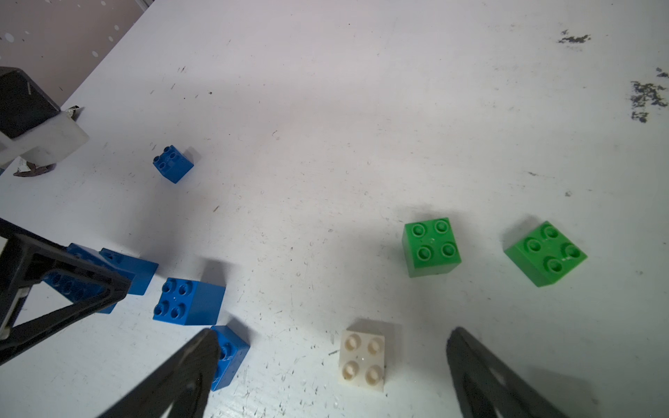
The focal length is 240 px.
**Question:** If a strip of tape covers one side edge of the picture far enough to hide the single blue cube @ [173, 163] but not the white cube @ [364, 358], which edge is it on: right or left?
**Answer:** left

**Question:** If something moved straight from the lens to each object at the same pace, which trip, to the single blue cube @ [173, 163] or the white cube @ [364, 358], would be quicker?
**Answer:** the white cube

**Question:** Which vertical line of a 3x3 composition grid lies farther from the single blue cube @ [173, 163]: right or left?
**Answer:** right

**Question:** Would the lens need a longer focus distance for the white cube @ [364, 358] than for the single blue cube @ [173, 163]?
**Answer:** no

